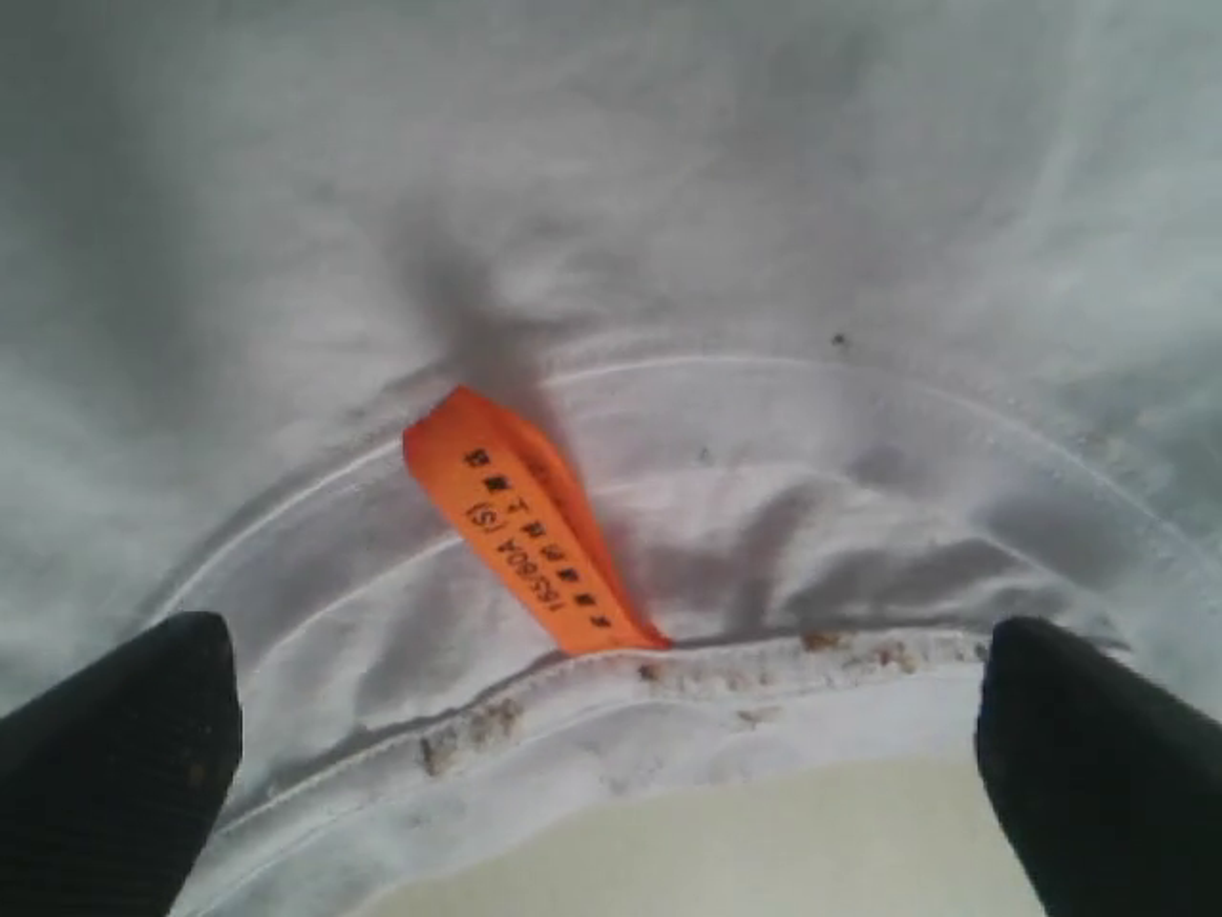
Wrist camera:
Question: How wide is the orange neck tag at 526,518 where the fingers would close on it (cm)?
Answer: 1.6 centimeters

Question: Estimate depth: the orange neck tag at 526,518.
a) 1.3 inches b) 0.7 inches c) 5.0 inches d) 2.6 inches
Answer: c

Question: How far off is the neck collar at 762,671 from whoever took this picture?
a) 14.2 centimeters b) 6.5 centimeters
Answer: a

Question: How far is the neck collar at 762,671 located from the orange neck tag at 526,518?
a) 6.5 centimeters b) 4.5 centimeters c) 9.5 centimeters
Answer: b

